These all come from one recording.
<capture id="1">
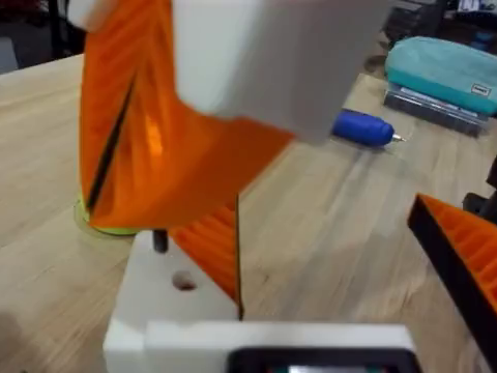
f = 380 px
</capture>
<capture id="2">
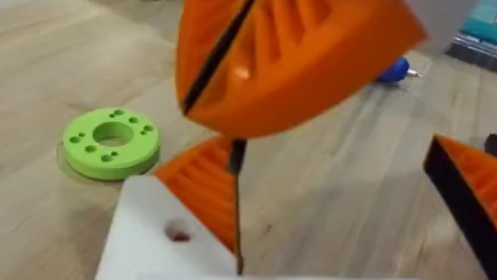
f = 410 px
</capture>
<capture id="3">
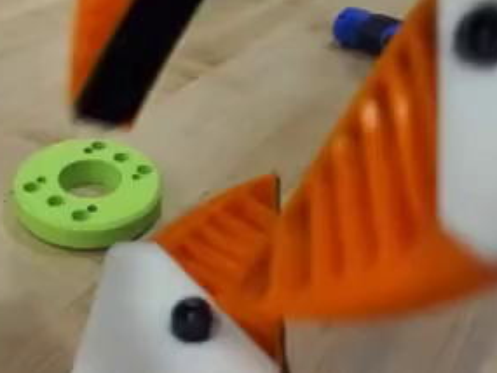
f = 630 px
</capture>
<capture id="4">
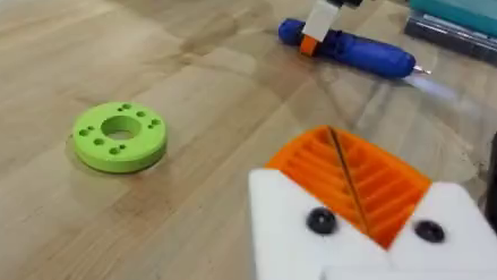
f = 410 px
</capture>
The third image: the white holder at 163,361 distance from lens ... 0.11 meters.
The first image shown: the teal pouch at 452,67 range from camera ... 0.74 meters.
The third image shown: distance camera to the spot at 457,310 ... 0.38 meters.
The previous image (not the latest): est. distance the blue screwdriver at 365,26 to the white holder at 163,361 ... 0.55 meters.
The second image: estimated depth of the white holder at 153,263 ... 0.12 meters.
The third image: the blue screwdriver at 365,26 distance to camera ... 0.62 meters.
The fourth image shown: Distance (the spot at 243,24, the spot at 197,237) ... 0.43 meters.
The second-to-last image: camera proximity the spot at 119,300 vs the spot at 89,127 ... The spot at 119,300.
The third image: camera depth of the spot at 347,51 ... 0.64 meters.
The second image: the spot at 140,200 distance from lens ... 0.14 meters.
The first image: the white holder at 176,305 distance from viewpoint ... 0.11 meters.
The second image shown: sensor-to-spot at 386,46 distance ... 0.11 meters.
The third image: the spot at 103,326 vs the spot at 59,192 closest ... The spot at 103,326.
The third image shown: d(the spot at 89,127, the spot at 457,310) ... 0.29 meters.
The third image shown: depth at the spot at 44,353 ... 0.32 meters.
